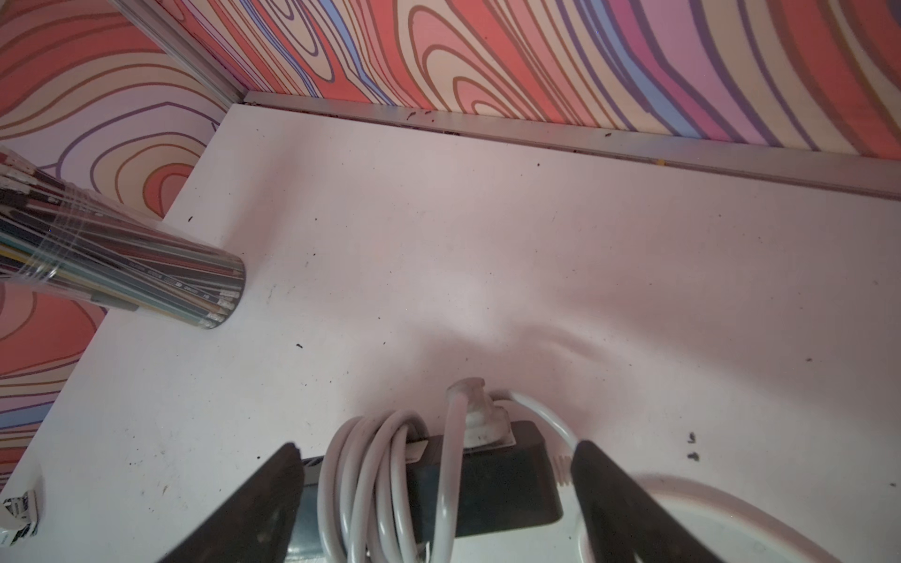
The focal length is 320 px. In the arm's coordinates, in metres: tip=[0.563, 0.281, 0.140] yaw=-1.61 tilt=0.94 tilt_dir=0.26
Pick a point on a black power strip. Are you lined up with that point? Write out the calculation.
Black power strip: at (508, 485)
Where the gripper would land, going straight down: (488, 451)
Error right in the image ~ 0.008 m
Error up in the image ~ -0.014 m
Image right, in the arm's axes = (cos(yaw), sin(yaw)) = (cos(-1.61), sin(-1.61)) = (-0.039, -0.999)
Image up, in the arm's axes = (-sin(yaw), cos(yaw)) = (0.999, -0.039)
Move = error right * image right + error up * image up = 0.008 * (-0.039, -0.999) + (-0.014) * (0.999, -0.039) = (-0.014, -0.007) m
New position = tip + move = (0.563, 0.281) + (-0.014, -0.007) = (0.549, 0.274) m
Distance to move = sqrt((-0.014)**2 + (-0.007)**2) = 0.016 m
Lined up (within 0.02 m)? 0.016 < 0.02, so yes
